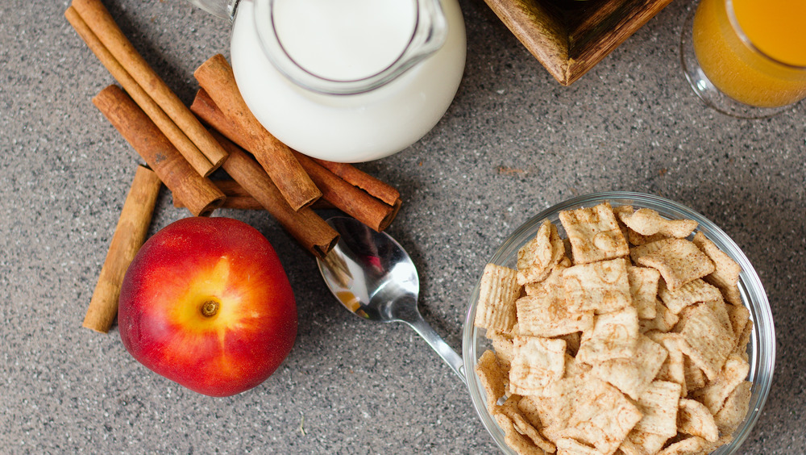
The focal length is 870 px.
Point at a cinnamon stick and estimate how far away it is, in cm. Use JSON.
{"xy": [316, 173], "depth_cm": 35.2}
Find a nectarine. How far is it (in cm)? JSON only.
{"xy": [208, 306], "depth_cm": 32.3}
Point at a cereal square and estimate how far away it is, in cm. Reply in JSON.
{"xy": [674, 260], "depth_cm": 30.6}
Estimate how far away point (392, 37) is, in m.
0.28
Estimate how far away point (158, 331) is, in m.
0.32
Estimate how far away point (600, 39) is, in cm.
30.9
